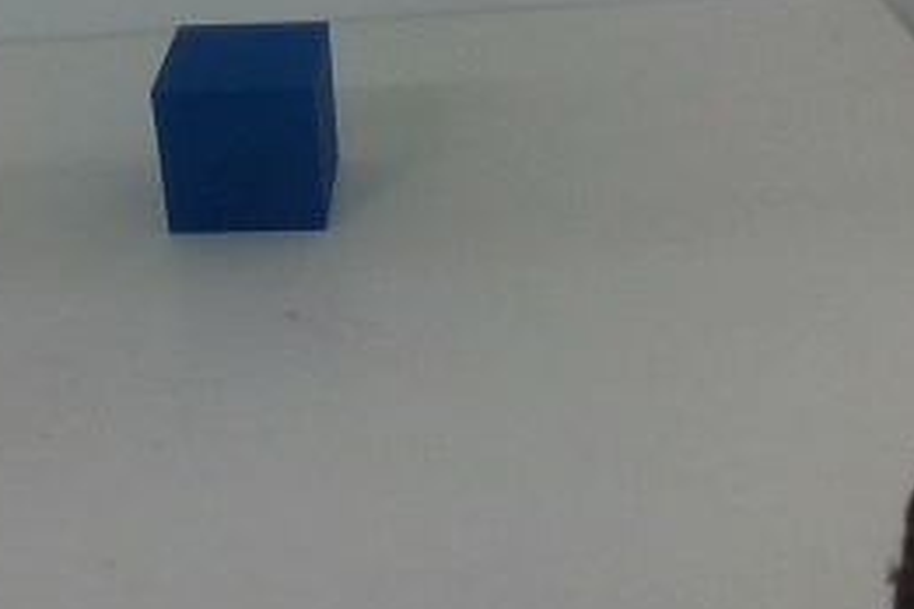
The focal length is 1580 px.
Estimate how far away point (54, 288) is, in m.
0.477
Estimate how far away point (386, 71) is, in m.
0.608
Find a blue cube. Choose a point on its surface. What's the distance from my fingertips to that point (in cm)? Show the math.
Where the fingertips would meet: pixel (414, 575), depth: about 11.9 cm
Blue cube: pixel (243, 89), depth: about 46.8 cm
Forward = object depth - fingertip depth = 46.8 - 11.9 = 34.9 cm
Right of the fingertips: about -2.9 cm
Down from the fingertips: about -5.0 cm
Straight-line distance = sqrt(forward^2 + right^2 + down^2) = sqrt(34.9^2 + (-2.9)^2 + (-5.0)^2) = 35.4 cm
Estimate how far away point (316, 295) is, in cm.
46.2
